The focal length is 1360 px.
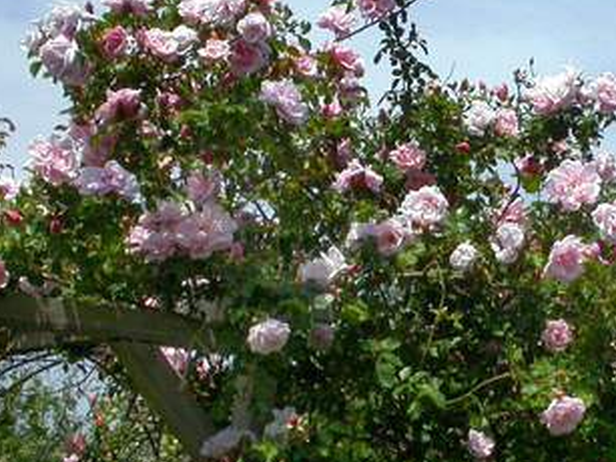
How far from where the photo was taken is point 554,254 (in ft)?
10.1

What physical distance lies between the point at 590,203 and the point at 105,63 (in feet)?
4.00

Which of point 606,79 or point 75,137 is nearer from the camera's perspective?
point 75,137

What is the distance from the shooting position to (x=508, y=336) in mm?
3186

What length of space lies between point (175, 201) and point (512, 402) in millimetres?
880

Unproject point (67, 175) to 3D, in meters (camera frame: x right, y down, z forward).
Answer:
(-0.52, -0.12, 2.94)

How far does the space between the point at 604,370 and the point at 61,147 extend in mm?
1328

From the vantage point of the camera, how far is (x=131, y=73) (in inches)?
121

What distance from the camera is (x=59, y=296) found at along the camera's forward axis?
3076mm

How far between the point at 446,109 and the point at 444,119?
28 millimetres

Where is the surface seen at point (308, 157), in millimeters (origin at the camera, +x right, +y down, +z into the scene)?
(0, -183, 3397)

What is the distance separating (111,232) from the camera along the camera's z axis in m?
2.97

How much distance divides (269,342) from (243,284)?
0.15m

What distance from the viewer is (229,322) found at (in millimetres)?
2987

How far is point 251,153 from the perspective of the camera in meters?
3.16

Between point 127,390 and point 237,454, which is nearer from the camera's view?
point 237,454

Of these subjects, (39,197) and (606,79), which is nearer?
(39,197)

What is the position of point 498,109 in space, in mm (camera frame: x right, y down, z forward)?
(524, -333, 3721)

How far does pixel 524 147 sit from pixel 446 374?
0.87 metres

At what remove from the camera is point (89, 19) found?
10.0 feet

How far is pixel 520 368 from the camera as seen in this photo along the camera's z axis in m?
3.05
